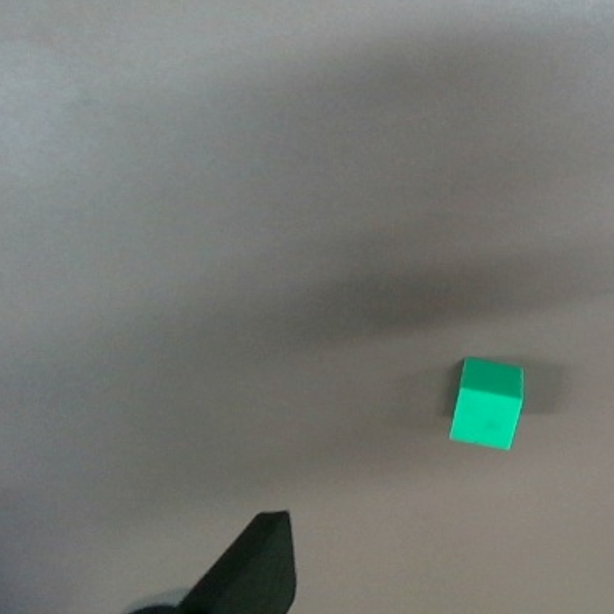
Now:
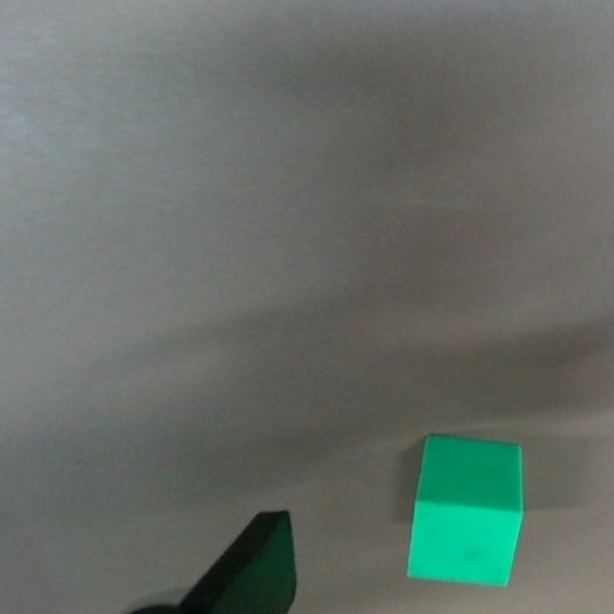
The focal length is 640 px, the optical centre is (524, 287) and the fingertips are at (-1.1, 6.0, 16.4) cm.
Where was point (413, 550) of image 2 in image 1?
[454, 420]
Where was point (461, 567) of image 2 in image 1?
[482, 433]
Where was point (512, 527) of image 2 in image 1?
[515, 408]
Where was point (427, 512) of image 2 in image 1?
[464, 395]
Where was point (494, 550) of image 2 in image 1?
[503, 423]
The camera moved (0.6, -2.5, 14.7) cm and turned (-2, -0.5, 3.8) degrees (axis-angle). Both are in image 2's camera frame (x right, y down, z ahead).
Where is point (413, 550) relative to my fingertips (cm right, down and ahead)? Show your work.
In image 1: (454, 420)
Lens distortion: small
Corrected for the turn = (454, 420) rotated by (2, 0.5, -3.8) degrees = (468, 401)
Parallax in y = 401 - 550 = -149 px
Pixels from centre = 401 - 287 = 114 px
Depth = (focal length * move down - pixels from centre * move ahead) / parallax = (640 * (-2.5) - 114 * 14.7) / (-149) = (-1600 - 1675.8) / (-149) = -3275.8 / (-149) = 22.0 cm
Right of the camera = (x - centre x) * depth / focal length = (413 - 524) * 22.0 / 640 = -3.8 cm
Down from the camera = (y - centre y) * depth / focal length = (550 - 287) * 22.0 / 640 = 9.0 cm
Offset = (right, down, depth) - fingertips = (-3.8, 9.0, 22.0) - (-1.1, 6.0, 16.4) = (-2.7, 3.0, 5.6) cm
Between the fingers? no
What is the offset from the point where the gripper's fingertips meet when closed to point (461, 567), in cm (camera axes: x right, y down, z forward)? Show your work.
In image 1: (482, 433)
Lens distortion: small
Corrected for the turn = (482, 433) rotated by (2, 0.5, -3.8) degrees = (497, 412)
Parallax in y = 412 - 567 = -155 px
Pixels from centre = 412 - 287 = 125 px
Depth = (focal length * move down - pixels from centre * move ahead) / parallax = (640 * (-2.5) - 125 * 14.7) / (-155) = (-1600 - 1837.5) / (-155) = -3437.5 / (-155) = 22.2 cm
Right of the camera = (x - centre x) * depth / focal length = (461 - 524) * 22.2 / 640 = -2.2 cm
Down from the camera = (y - centre y) * depth / focal length = (567 - 287) * 22.2 / 640 = 9.7 cm
Offset = (right, down, depth) - fingertips = (-2.2, 9.7, 22.2) - (-1.1, 6.0, 16.4) = (-1.1, 3.7, 5.8) cm
Between the fingers? no
